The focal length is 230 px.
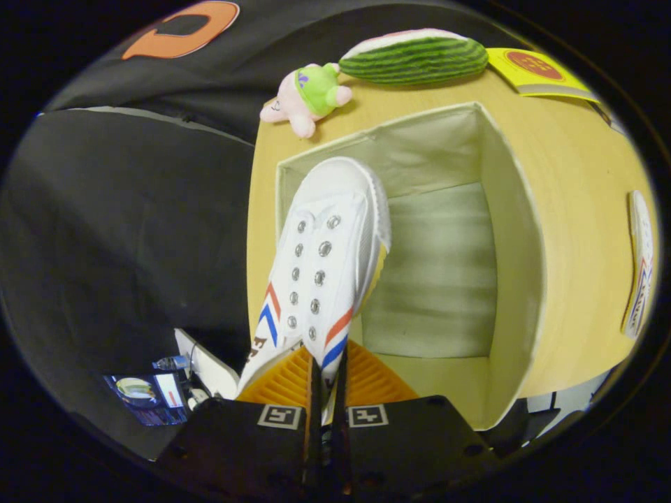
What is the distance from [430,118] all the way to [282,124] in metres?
0.484

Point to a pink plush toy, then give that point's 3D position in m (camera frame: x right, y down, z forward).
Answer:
(308, 98), at (-0.047, -0.330, 0.322)

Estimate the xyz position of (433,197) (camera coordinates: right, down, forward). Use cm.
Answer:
(13.3, -8.4, 27.5)

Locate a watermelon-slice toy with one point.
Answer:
(412, 57)

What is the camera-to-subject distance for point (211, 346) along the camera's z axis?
753 millimetres

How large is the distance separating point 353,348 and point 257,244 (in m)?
0.388

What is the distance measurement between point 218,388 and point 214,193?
835 mm

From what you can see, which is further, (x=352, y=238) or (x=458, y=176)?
(x=458, y=176)

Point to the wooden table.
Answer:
(580, 209)

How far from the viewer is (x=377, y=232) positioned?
4.24 inches

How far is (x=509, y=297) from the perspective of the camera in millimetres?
160

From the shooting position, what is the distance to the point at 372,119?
0.342m

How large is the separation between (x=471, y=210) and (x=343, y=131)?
0.287m

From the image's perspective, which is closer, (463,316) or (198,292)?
(463,316)

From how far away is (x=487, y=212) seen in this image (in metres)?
0.233

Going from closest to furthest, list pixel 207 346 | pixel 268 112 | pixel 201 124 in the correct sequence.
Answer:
pixel 268 112 < pixel 201 124 < pixel 207 346

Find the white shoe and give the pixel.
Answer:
[321, 272]

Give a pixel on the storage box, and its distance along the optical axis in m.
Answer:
(507,230), 0.162 m

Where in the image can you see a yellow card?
(535, 70)

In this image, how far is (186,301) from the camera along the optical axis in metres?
0.777

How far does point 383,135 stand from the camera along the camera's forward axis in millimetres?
162

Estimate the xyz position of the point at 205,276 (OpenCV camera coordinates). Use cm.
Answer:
(-54.5, 12.2, 83.1)

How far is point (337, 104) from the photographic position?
13.08 inches
